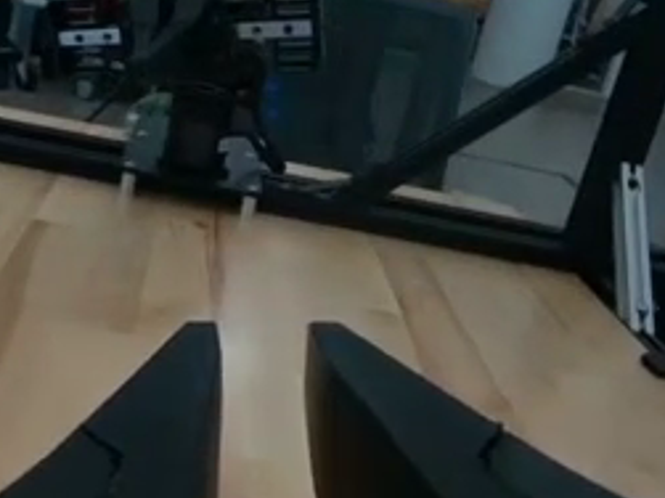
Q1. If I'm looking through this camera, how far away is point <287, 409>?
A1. 0.475 meters.

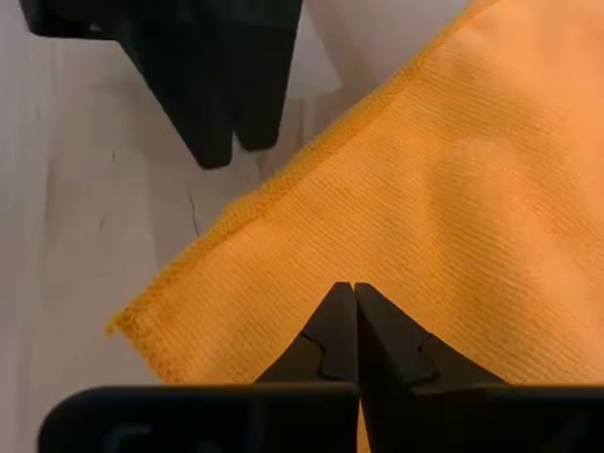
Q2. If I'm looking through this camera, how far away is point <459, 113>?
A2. 0.149 meters.

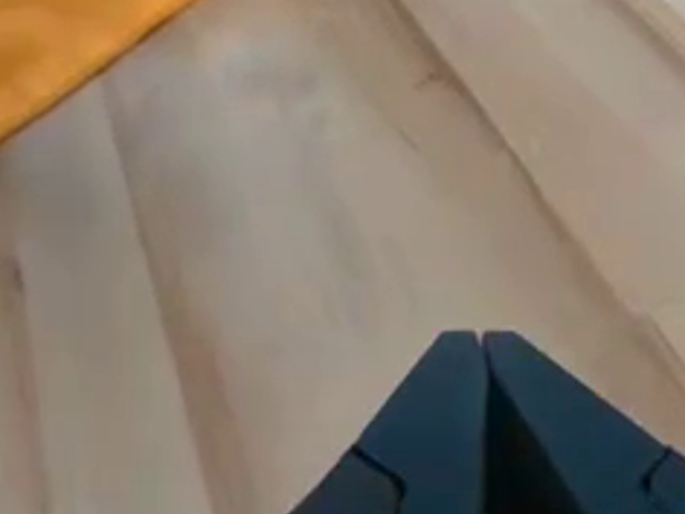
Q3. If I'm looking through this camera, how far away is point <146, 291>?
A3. 0.337 meters.

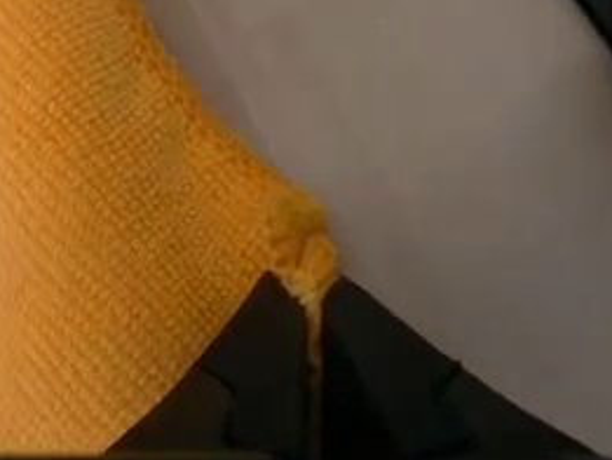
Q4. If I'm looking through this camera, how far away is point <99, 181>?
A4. 0.117 meters.

